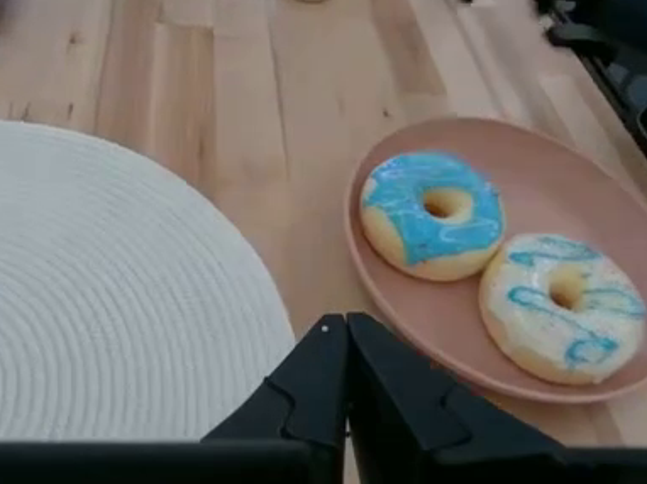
The vertical direction in the picture that takes the pink plate at 563,198 to the white donut at 559,298 is down.
To place the blue mini donut at 432,203 at the white donut at 559,298, the robot would have to move it horizontally to the right in the image.
To bring the pink plate at 563,198 to the horizontal middle of the image, push it to the left.
the on-screen vertical direction for getting the white donut at 559,298 to the blue mini donut at 432,203 is up
